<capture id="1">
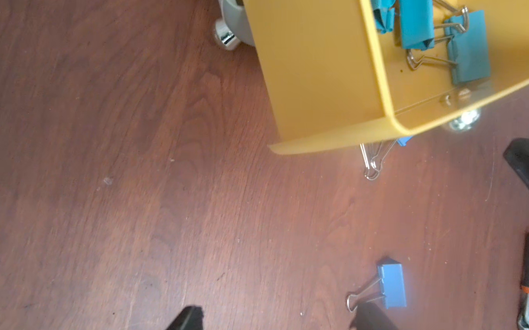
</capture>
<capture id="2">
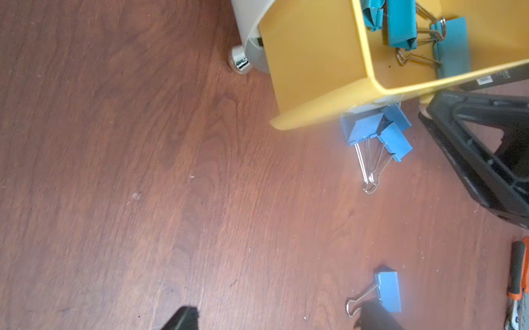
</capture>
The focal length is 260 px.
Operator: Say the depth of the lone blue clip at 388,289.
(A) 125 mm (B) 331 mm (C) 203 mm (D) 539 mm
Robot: (B)
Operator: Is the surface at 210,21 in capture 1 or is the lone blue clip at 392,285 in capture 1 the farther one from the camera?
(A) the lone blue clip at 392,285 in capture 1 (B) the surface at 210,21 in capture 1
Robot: (A)
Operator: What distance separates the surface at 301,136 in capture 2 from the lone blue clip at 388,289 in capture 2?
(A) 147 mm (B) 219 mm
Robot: (B)
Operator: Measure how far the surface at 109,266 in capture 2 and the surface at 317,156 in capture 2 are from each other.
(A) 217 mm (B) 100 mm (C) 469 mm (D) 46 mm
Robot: (A)
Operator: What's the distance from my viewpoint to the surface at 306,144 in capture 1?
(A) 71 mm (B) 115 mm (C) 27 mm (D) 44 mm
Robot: (B)
